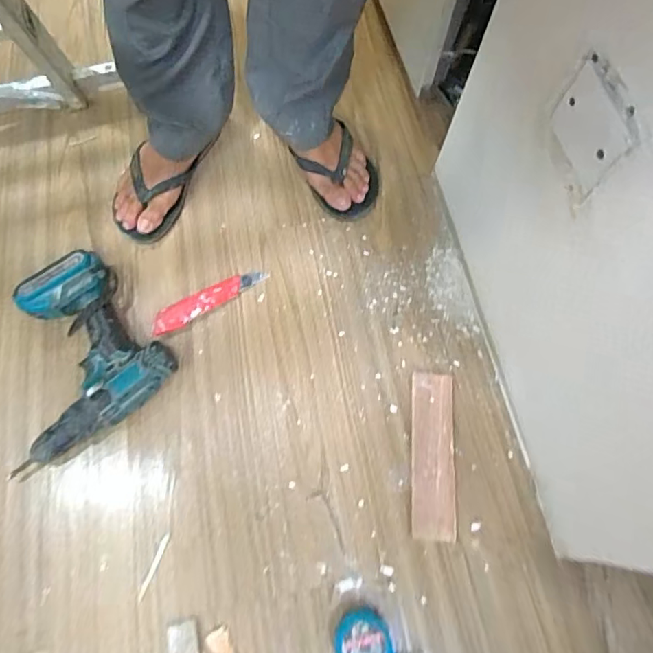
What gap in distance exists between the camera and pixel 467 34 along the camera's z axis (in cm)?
69.6

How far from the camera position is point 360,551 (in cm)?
70.0

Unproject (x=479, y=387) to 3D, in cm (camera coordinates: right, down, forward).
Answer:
(20.2, 7.1, 75.7)

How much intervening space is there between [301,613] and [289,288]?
0.38 meters

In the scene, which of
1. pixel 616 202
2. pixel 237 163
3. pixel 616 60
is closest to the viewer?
pixel 616 60

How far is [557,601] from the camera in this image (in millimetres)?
698

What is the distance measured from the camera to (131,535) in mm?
692

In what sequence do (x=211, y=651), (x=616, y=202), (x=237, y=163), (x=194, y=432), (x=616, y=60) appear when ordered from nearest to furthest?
(x=616, y=60) < (x=616, y=202) < (x=211, y=651) < (x=194, y=432) < (x=237, y=163)

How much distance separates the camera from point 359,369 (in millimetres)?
757

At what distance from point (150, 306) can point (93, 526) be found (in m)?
0.27

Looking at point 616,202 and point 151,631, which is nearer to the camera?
point 616,202

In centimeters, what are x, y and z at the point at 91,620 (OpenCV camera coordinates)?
(-26.0, 31.2, 66.7)

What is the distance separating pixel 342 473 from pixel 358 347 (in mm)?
159

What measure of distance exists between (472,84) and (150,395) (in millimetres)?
550

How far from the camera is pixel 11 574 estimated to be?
0.68m

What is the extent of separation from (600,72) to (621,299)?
0.604ft

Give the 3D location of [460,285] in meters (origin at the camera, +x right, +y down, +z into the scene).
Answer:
(0.192, -0.067, 0.792)

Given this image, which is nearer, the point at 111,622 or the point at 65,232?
the point at 111,622

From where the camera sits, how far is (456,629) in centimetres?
68.4

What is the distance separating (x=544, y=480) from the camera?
70.4 centimetres

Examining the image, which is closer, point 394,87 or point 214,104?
point 214,104

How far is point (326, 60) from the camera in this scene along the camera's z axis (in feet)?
2.19

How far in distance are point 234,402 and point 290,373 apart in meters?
0.08
